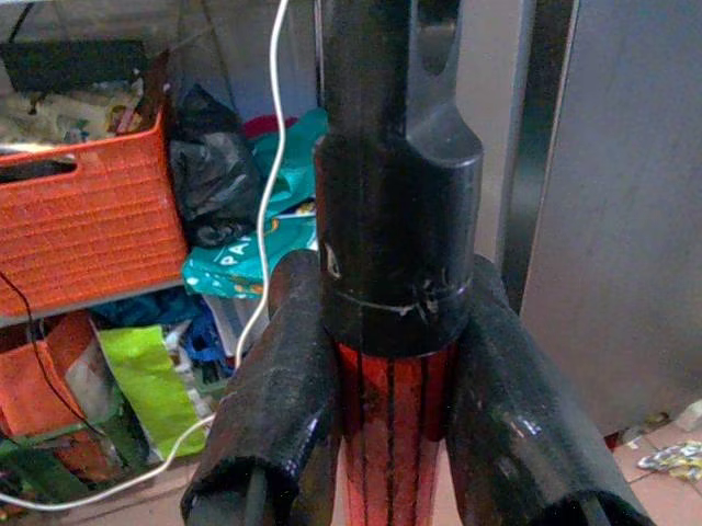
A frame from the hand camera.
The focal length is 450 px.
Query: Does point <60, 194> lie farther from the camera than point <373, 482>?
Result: yep
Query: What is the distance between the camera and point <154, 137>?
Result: approximately 50.4 centimeters
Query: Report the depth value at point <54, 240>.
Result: approximately 52.5 centimeters
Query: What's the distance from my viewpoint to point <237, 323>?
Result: approximately 70.1 centimeters
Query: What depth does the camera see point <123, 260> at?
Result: approximately 57.2 centimeters
